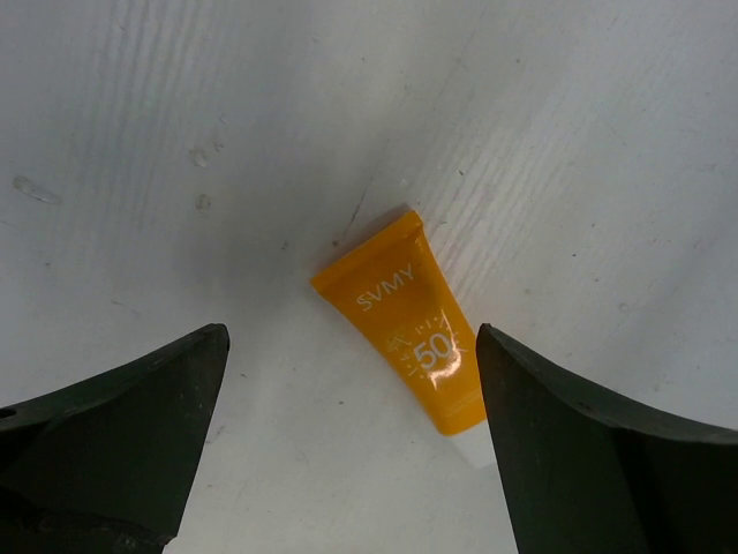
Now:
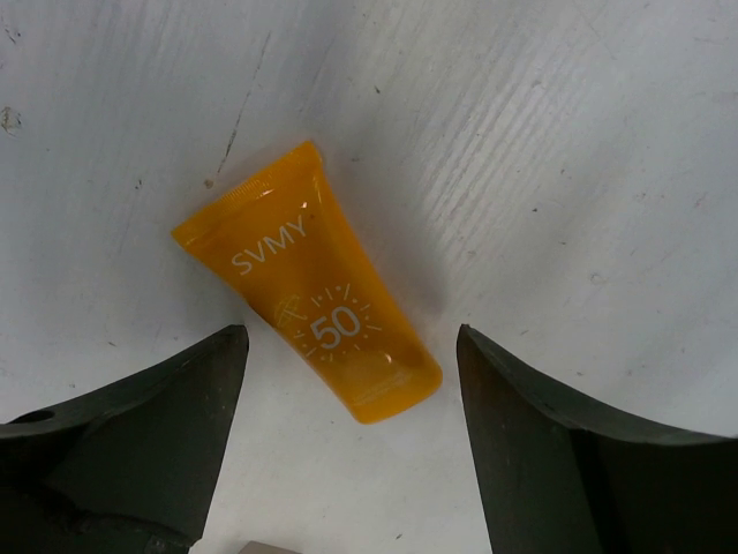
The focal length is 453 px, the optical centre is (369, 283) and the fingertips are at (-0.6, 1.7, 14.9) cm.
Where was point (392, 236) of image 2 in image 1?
[468, 279]
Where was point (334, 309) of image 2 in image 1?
[432, 336]
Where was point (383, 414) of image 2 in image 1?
[466, 424]
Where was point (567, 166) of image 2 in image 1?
[596, 222]
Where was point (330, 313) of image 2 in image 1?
[429, 339]
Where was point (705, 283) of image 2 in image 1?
[708, 307]
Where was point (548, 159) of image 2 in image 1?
[582, 217]
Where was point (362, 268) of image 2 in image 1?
[451, 303]
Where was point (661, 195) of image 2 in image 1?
[668, 240]
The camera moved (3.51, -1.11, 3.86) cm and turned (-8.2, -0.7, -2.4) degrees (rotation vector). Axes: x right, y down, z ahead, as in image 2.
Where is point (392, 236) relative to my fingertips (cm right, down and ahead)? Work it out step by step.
Match in image 1: (468, 279)
Lens distortion: small
With the camera's turn undone = (468, 279) rotated by (8.2, 0.7, 2.4) degrees = (476, 218)
Parallax in x = 476 - 392 = 84 px
Pixels from centre = 476 - 369 = 107 px
Depth = (focal length * move right - pixels from centre * move ahead) / parallax = (453 * 3.51 - 107 * 3.86) / 84 = (1590.03 - 413.02) / 84 = 1177.01 / 84 = 14.0 cm
Right of the camera = (x - centre x) * depth / focal length = (392 - 369) * 14.0 / 453 = 0.7 cm
Down from the camera = (y - centre y) * depth / focal length = (236 - 283) * 14.0 / 453 = -1.5 cm
Offset = (right, down, depth) - fingertips = (0.7, -1.5, 14.0) - (-0.6, 1.7, 14.9) = (1.3, -3.2, -0.9) cm
Would the fingertips close on that exact spot? no
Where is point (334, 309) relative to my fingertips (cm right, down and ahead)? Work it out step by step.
Match in image 1: (432, 336)
Lens distortion: small
With the camera's turn undone = (432, 336) rotated by (8.2, 0.7, 2.4) degrees = (436, 274)
Parallax in x = 436 - 334 = 102 px
Pixels from centre = 436 - 369 = 67 px
Depth = (focal length * move right - pixels from centre * move ahead) / parallax = (453 * 3.51 - 67 * 3.86) / 102 = (1590.03 - 258.62) / 102 = 1331.41 / 102 = 13.1 cm
Right of the camera = (x - centre x) * depth / focal length = (334 - 369) * 13.1 / 453 = -1.0 cm
Down from the camera = (y - centre y) * depth / focal length = (309 - 283) * 13.1 / 453 = 0.8 cm
Offset = (right, down, depth) - fingertips = (-1.0, 0.8, 13.1) - (-0.6, 1.7, 14.9) = (-0.4, -0.9, -1.8) cm
Would the fingertips close on that exact spot? no
